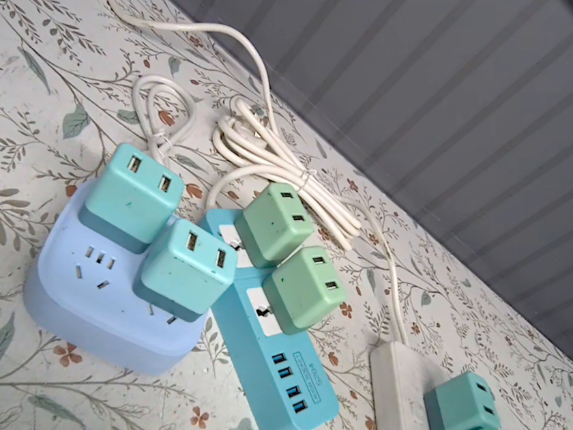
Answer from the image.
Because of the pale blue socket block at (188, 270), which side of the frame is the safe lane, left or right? Right.
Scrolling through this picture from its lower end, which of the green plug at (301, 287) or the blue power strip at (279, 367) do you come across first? The blue power strip.
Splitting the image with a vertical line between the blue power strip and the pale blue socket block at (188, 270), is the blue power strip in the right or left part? Right.
